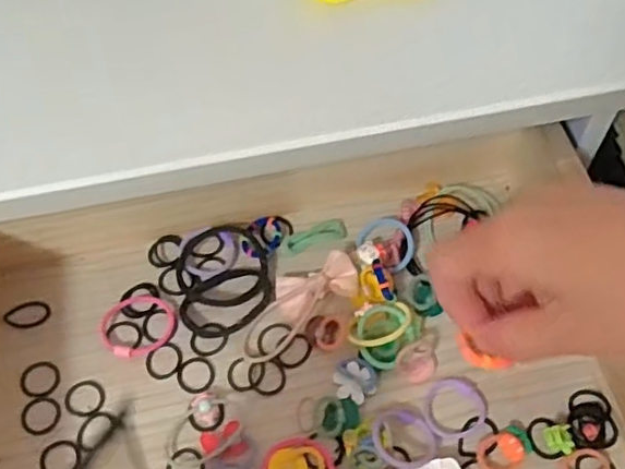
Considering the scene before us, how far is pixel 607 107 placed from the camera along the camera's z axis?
0.366 meters

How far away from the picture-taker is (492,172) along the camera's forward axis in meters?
0.430

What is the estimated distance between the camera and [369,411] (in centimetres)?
34.7

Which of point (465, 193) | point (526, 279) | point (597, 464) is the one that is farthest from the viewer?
point (465, 193)

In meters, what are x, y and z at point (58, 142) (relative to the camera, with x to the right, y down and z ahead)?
(-0.167, -0.061, 0.436)

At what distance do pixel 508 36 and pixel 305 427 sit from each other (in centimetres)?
47.2

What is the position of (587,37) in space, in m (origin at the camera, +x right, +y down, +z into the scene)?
(0.256, -0.183, 0.613)

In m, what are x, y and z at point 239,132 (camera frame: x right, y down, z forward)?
(-0.060, -0.084, 0.544)

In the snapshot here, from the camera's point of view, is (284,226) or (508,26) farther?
(508,26)

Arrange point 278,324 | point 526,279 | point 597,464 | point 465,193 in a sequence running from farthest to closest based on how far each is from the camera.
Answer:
point 465,193 → point 278,324 → point 597,464 → point 526,279

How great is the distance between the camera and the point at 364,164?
44.1 centimetres

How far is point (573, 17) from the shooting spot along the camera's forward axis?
2.023 feet

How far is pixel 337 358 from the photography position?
36.1 centimetres

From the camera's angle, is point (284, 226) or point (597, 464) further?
point (284, 226)

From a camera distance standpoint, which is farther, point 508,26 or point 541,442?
point 508,26

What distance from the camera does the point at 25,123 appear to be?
0.420m

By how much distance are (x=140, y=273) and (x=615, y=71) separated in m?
0.466

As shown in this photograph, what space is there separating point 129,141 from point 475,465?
311 mm

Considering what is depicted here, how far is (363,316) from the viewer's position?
0.365 m

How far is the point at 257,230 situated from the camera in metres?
0.406

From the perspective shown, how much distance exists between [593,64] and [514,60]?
0.077 metres

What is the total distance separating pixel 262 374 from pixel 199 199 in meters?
0.139

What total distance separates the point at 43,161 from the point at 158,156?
0.085m
